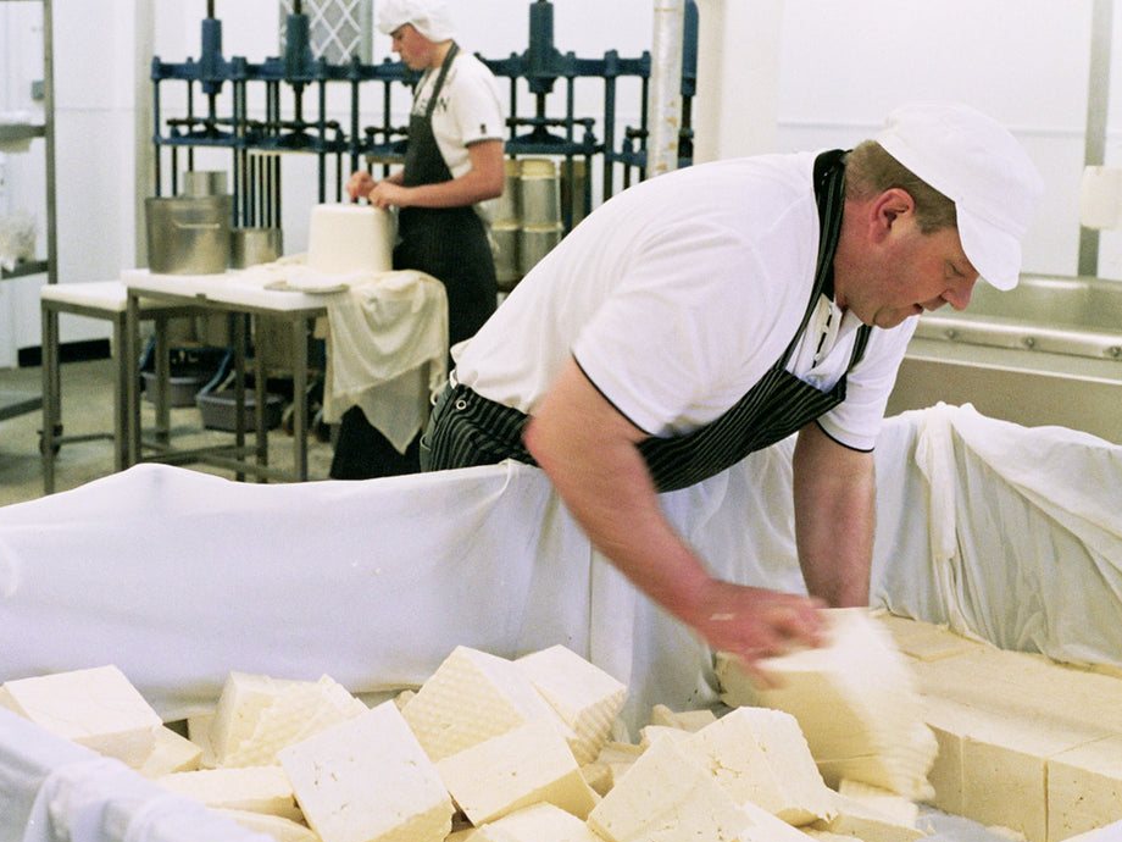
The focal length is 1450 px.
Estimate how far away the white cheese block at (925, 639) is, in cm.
237.5
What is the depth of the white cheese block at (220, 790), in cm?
158.7
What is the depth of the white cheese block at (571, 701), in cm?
188.1
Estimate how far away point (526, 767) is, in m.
1.68
